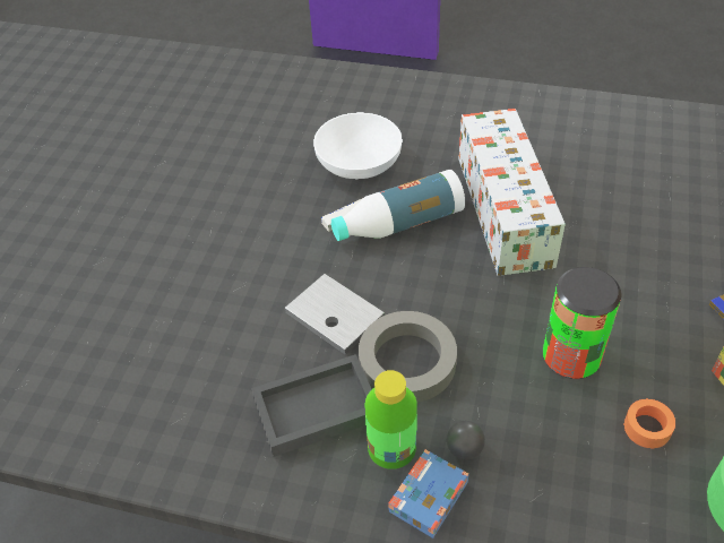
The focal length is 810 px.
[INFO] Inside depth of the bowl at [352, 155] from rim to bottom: 0.041 metres
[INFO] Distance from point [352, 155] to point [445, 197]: 0.191 metres
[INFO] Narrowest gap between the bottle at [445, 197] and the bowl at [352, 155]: 0.045 metres
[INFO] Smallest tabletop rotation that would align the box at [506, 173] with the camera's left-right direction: 82°
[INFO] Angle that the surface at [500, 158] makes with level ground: 0°
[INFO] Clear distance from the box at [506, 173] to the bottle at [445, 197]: 0.019 metres
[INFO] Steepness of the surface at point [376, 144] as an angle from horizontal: 32°
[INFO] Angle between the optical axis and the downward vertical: 41°
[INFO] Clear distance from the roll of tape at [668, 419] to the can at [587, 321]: 0.057 metres
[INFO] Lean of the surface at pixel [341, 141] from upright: 54°
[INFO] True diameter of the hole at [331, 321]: 0.016 metres
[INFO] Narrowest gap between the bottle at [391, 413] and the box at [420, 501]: 0.011 metres
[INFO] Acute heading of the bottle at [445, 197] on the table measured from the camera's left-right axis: 23°
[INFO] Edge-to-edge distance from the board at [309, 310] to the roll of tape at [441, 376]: 0.006 metres
